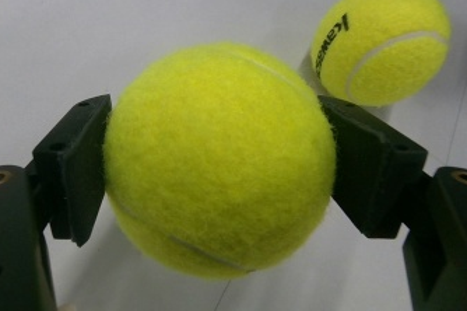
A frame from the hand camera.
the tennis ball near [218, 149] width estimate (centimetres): 7
